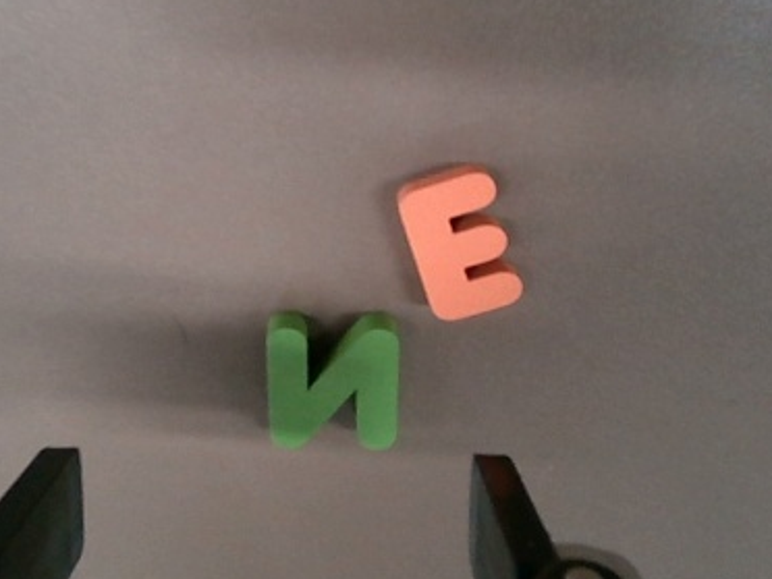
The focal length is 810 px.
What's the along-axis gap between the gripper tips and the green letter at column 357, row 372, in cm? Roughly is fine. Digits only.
2
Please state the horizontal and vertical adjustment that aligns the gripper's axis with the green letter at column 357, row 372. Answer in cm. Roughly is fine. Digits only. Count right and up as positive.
+2, +2
